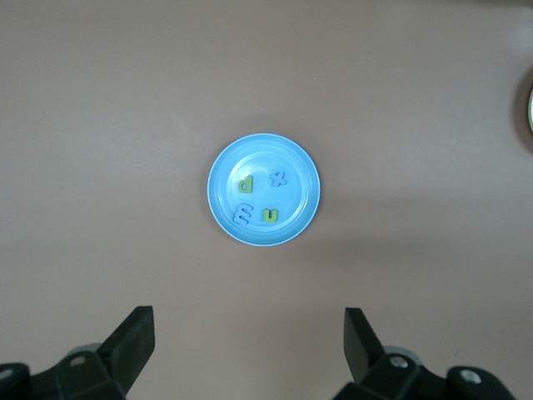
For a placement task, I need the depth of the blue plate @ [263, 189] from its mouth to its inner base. 19 mm
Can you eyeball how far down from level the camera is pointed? 85 deg
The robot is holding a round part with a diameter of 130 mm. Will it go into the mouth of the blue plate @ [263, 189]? yes
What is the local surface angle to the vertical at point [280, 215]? 86 deg
